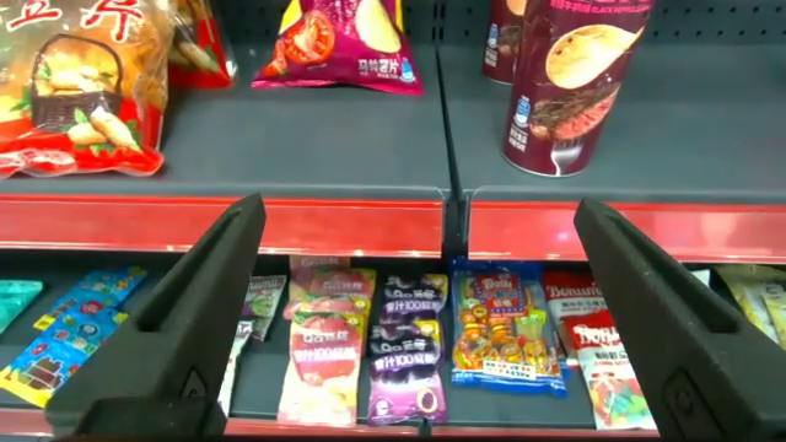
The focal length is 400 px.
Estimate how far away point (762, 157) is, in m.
0.296
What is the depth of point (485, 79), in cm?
39.4
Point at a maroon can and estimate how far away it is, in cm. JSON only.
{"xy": [582, 32], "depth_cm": 22.5}
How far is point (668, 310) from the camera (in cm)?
8.1
